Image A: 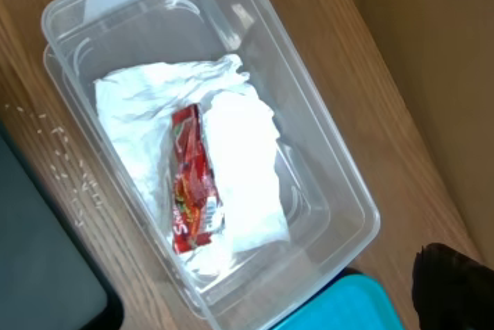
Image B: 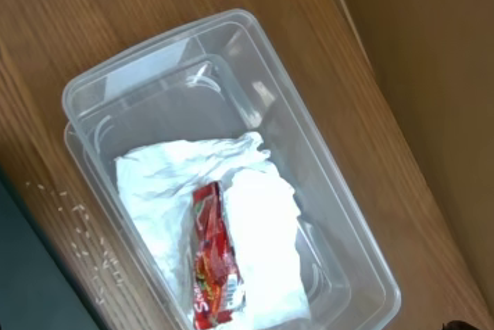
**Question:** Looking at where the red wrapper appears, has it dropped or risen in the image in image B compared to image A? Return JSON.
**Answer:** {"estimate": "dropped"}

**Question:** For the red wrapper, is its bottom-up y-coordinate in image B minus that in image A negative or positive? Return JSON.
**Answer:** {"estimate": "negative"}

